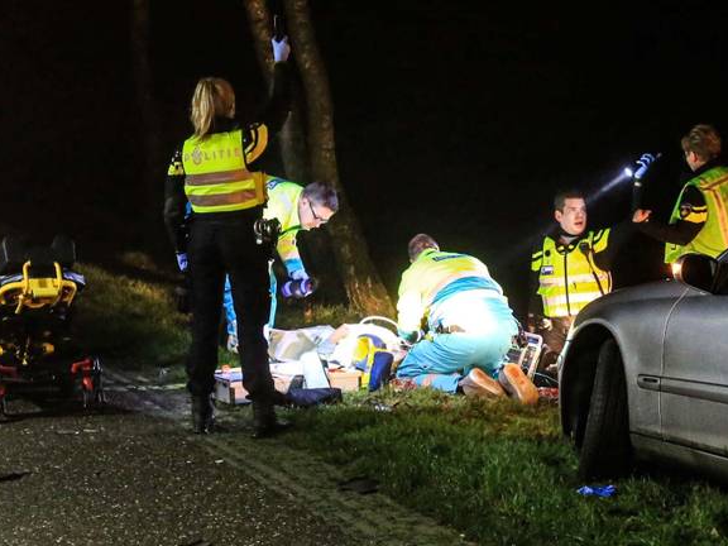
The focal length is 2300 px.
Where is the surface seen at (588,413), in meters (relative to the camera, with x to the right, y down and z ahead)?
(1.18, 0.74, 12.05)

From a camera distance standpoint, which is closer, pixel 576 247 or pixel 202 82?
pixel 202 82

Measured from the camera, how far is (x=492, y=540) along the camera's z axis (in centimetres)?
958

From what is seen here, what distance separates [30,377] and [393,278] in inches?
819

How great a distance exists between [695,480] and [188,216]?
4.54 meters

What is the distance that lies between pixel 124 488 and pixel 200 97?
2.94m

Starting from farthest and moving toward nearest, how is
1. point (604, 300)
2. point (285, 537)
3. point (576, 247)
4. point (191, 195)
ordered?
point (576, 247) → point (191, 195) → point (604, 300) → point (285, 537)

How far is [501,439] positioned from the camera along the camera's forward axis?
507 inches

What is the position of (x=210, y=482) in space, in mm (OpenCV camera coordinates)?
(-789, 1074, 11787)

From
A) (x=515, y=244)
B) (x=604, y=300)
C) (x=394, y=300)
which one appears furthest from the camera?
(x=515, y=244)

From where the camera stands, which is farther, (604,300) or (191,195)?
(191,195)

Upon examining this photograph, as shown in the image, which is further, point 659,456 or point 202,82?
point 202,82

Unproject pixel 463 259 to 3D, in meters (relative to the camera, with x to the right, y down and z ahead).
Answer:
(0.73, -0.10, 16.92)

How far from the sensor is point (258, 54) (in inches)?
1001

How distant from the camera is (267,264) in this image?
14.4m

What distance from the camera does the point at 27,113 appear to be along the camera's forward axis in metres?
65.5

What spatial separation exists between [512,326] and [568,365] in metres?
4.30

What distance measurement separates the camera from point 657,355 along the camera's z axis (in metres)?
10.4

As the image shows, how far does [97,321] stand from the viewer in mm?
24506

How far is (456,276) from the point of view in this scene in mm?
16596

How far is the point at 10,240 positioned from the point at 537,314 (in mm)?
4830

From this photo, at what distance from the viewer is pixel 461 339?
1633cm

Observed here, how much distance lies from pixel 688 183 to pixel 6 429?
4673 millimetres
